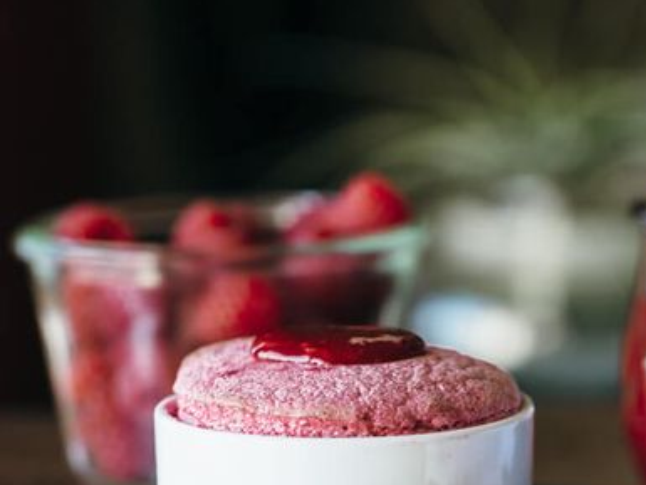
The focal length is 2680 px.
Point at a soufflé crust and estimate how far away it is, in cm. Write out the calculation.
Location: (339, 395)
Edges: (175, 391), (520, 398)
Size in the image = sqrt((520 - 175)**2 + (398 - 391)**2) = 345 px
Physical size ~ 8.0 cm
Depth = focal length * physical size / size in the image = 2680 * 8.0 / 345 = 62.1 cm
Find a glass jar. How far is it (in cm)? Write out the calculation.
Location: (185, 311)
Edges: (47, 365), (420, 227)
Size in the image = sqrt((420 - 47)**2 + (365 - 227)**2) = 398 px
Physical size ~ 11.6 cm
Depth = focal length * physical size / size in the image = 2680 * 11.6 / 398 = 78.1 cm
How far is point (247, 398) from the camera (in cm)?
62.3
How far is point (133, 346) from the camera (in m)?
0.775
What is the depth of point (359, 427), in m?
0.617
